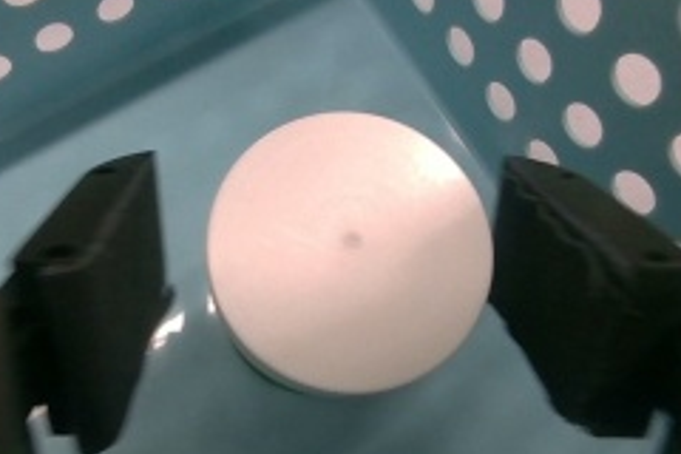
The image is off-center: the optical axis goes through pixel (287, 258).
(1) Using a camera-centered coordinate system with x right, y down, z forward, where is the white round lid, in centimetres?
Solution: (0.8, 0.1, 8.5)
